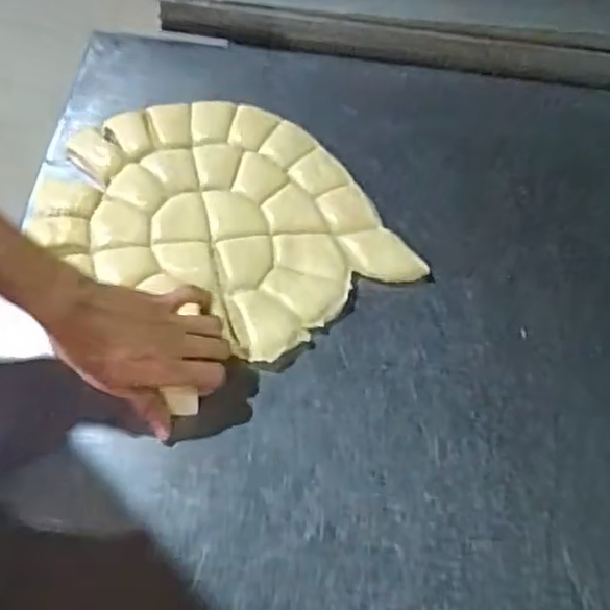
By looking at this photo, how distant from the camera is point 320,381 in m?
0.607

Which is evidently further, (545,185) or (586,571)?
(545,185)

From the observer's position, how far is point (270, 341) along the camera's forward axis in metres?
0.611

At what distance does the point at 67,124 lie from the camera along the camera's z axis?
72.7cm

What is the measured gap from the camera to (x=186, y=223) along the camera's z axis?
65.1 cm

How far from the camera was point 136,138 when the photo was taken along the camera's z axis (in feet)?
2.263

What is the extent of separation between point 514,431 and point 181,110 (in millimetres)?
432

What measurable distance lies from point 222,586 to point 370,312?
258mm

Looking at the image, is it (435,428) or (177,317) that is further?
(435,428)

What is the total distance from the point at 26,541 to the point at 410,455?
0.299 metres

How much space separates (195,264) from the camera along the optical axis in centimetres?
63.5

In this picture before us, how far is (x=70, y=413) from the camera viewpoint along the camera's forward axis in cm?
56.0

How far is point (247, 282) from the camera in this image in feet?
2.075

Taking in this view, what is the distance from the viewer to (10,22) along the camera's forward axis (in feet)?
6.209

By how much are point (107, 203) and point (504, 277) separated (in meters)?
0.381

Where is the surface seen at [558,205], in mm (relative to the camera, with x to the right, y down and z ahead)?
(257, -104, 739)

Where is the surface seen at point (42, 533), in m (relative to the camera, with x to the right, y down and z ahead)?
(-0.194, 0.166, 0.528)

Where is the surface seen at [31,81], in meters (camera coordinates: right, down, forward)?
(-0.740, -0.605, 1.839)

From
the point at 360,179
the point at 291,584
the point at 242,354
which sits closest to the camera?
the point at 291,584

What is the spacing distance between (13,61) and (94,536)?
1.688 metres

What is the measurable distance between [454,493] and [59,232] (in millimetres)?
403

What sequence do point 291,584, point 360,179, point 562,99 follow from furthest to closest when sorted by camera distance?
1. point 562,99
2. point 360,179
3. point 291,584

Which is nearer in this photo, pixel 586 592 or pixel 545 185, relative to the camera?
pixel 586 592
